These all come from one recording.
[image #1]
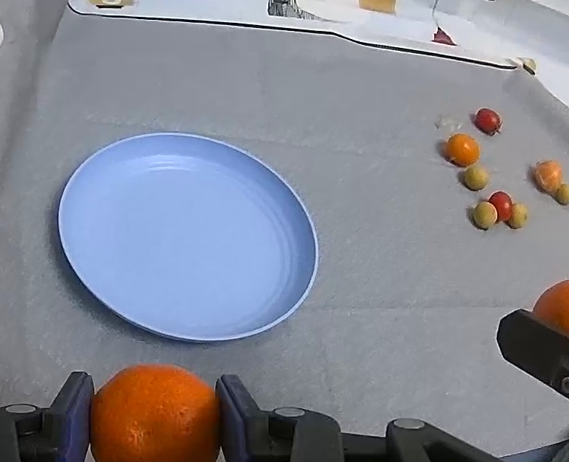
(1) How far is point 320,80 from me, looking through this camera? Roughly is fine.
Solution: It's about 630mm away.
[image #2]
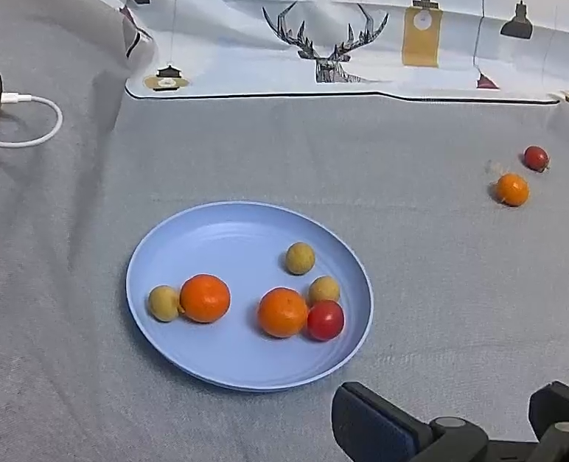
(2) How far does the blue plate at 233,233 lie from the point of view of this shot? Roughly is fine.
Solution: Approximately 495mm.
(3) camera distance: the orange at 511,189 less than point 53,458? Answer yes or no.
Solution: No
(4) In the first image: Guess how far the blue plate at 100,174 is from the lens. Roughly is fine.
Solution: Its depth is about 415mm.
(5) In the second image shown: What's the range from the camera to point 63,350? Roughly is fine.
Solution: Estimated at 335mm.
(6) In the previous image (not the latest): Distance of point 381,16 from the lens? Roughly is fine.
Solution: Roughly 777mm.
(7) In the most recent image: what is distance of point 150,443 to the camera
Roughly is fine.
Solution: It's roughly 339mm from the lens.
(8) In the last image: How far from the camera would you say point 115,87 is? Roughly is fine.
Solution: Depth: 563mm.
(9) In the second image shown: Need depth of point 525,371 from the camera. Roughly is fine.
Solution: Roughly 439mm.
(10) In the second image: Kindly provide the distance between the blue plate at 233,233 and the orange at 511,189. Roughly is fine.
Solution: Just about 335mm.
